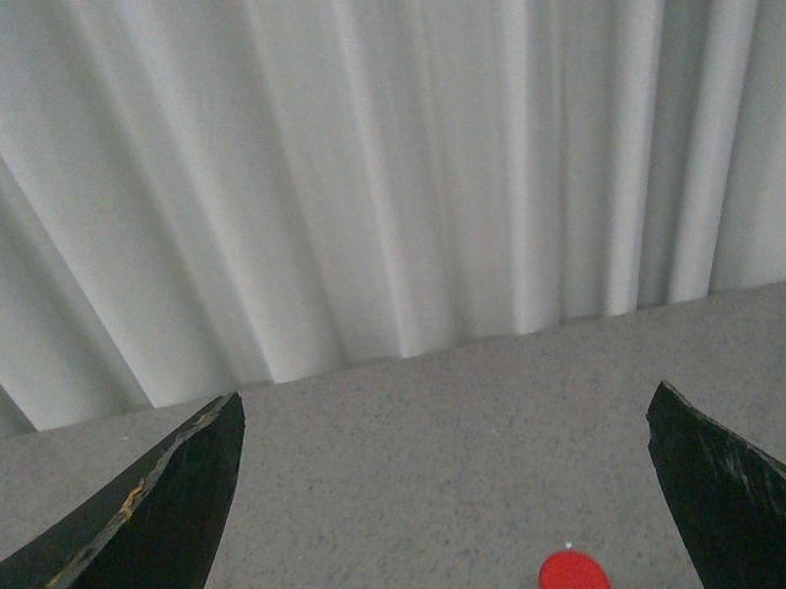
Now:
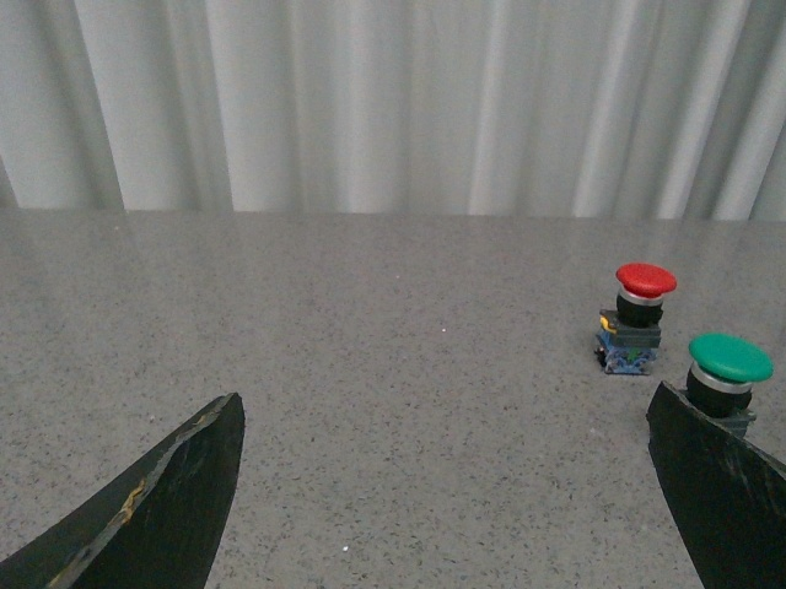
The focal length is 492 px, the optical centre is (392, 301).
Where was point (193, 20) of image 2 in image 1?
[45, 243]
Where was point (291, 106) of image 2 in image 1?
[181, 296]
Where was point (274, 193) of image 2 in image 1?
[190, 382]
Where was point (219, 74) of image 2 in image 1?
[89, 293]
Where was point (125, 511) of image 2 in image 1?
on the gripper
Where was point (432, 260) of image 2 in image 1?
[361, 465]
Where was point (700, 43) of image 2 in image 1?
[608, 142]
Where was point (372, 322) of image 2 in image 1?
out of view
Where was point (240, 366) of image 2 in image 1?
out of view
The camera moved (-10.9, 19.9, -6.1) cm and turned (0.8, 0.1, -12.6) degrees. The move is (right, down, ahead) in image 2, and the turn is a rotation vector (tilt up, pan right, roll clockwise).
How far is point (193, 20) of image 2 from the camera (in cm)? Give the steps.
Match in image 1: (45, 243)
Lens distortion: small
Corrected for the turn = (45, 243) rotated by (-0.8, -0.1, 12.6) degrees = (65, 176)
Shift in y = 176 - 20 = 156 px
Pixels from centre = 176 - 301 = -125 px
Depth = (focal length * move down - pixels from centre * move ahead) / shift = (492 * 19.9 - (-125) * (-6.1)) / 156 = (9790.8 - 762.5) / 156 = 9028.3 / 156 = 57.9 cm
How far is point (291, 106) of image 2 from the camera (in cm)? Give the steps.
Match in image 1: (181, 296)
Lens distortion: small
Corrected for the turn = (181, 296) rotated by (-0.8, -0.1, 12.6) degrees = (186, 257)
Shift in y = 257 - 106 = 151 px
Pixels from centre = 257 - 301 = -44 px
Depth = (focal length * move down - pixels from centre * move ahead) / shift = (492 * 19.9 - (-44) * (-6.1)) / 151 = (9790.8 - 268.4) / 151 = 9522.4 / 151 = 63.1 cm
